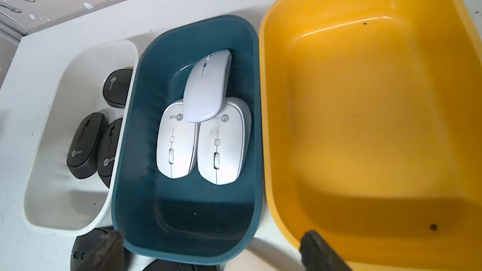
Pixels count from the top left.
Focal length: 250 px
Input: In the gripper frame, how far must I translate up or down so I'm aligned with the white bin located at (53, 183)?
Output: 6.9 inches down
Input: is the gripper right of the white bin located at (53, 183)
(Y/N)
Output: Y
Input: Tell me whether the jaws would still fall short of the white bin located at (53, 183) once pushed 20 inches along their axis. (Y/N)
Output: N
